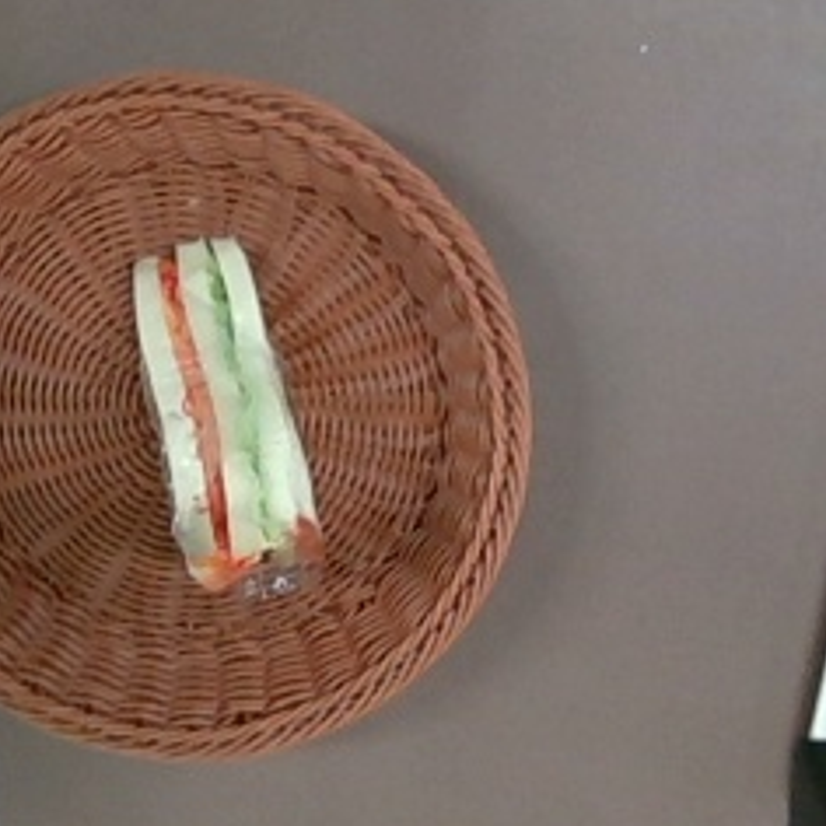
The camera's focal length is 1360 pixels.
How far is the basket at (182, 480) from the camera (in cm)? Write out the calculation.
Physical size ≈ 29.1 cm
Edges: (182, 75), (182, 757)
Apparent size = 757 - 75 = 682 px
Depth = focal length · physical size / apparent size = 1360 · 29.1 / 682 = 58.0 cm
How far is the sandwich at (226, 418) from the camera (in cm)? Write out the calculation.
Physical size ≈ 5.1 cm
Edges: (159, 432), (289, 406)
Apparent size = √((289 - 159)² + (432 - 406)²) = 133 px
Depth = focal length · physical size / apparent size = 1360 · 5.1 / 133 = 52.2 cm
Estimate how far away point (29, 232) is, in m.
0.597
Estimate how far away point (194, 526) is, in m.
0.510
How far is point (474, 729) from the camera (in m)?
0.642
